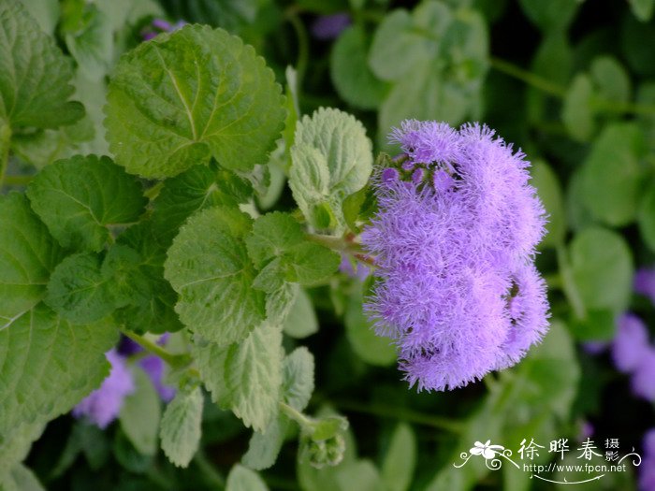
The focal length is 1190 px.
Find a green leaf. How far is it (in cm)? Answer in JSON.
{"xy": [193, 104], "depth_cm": 26.8}
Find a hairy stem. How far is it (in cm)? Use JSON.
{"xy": [157, 350], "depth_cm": 29.8}
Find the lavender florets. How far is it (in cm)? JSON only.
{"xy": [456, 254], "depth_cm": 24.8}
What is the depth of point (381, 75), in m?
0.433
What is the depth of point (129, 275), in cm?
26.6
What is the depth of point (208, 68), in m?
0.263
